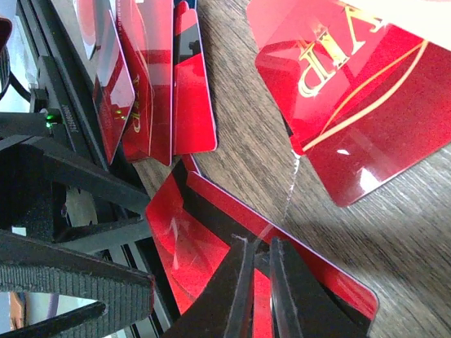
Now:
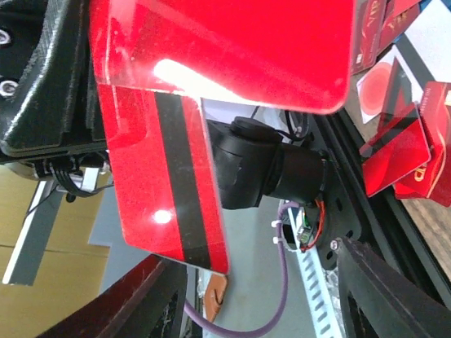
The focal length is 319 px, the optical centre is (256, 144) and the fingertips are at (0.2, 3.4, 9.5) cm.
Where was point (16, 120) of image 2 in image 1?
out of view
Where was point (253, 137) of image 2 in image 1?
out of view
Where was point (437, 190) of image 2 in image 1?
[155, 142]
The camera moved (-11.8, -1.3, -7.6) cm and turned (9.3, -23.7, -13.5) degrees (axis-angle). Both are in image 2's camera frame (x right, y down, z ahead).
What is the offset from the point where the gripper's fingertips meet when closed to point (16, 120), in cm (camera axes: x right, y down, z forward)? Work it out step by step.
Match in image 1: out of view, so can't triangulate
Depth by eye: about 11.3 cm
Right of the camera = (x - centre x) * depth / focal length = (16 - 256) * 11.3 / 319 = -8.5 cm
Down from the camera = (y - centre y) * depth / focal length = (120 - 144) * 11.3 / 319 = -0.9 cm
From the fingertips = (right, down, depth) - fingertips = (-8.5, -0.9, 11.3) - (0.2, 3.4, 9.5) = (-8.7, -4.3, 1.8) cm
Is that point where the fingertips would close? no
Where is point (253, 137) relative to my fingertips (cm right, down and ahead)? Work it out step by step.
Match in image 1: out of view, so can't triangulate
Depth by eye: about 30.2 cm
Right of the camera = (x - centre x) * depth / focal length = (253 - 256) * 30.2 / 319 = -0.3 cm
Down from the camera = (y - centre y) * depth / focal length = (137 - 144) * 30.2 / 319 = -0.7 cm
From the fingertips = (right, down, depth) - fingertips = (-0.3, -0.7, 30.2) - (0.2, 3.4, 9.5) = (-0.5, -4.1, 20.7) cm
Is that point where the fingertips would close? no
